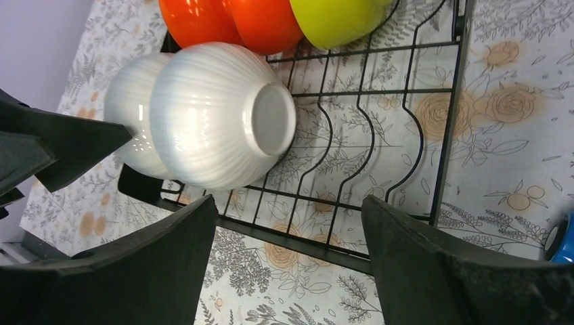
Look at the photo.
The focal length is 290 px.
Input: Robot, how far are your fingertips from the white bowl at (x=222, y=106)?
A) 13.2 centimetres B) 8.0 centimetres
Output: B
